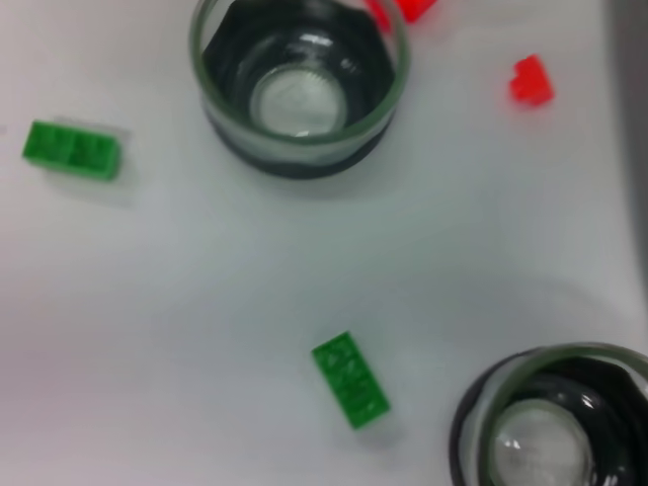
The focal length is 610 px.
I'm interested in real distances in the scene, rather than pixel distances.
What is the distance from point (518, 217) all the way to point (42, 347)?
186mm

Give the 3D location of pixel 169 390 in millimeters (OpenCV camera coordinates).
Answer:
(-57, 52, 220)

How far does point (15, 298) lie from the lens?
0.734ft

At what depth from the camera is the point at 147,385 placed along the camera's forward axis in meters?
0.220

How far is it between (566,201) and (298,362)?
0.410 ft

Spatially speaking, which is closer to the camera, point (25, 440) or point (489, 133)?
point (25, 440)

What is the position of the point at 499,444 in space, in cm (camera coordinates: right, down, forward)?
(6.0, 7.1, 21.9)

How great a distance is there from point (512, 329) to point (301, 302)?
0.266 feet

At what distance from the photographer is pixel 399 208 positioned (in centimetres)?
24.2

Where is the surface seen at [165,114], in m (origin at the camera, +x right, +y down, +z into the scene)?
(-0.065, -0.052, 0.244)

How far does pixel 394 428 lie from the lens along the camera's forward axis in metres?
0.222

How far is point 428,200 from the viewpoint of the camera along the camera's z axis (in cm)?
24.4

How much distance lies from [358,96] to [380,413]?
0.120 m

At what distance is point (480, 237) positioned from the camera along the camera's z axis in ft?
0.794

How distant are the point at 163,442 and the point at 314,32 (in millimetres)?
162

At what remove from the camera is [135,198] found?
0.772 ft

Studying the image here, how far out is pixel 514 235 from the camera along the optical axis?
0.243 m

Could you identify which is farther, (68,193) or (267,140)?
(68,193)

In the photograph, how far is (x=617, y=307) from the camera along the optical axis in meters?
0.239

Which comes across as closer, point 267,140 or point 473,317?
point 267,140

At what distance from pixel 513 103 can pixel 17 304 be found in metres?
0.208
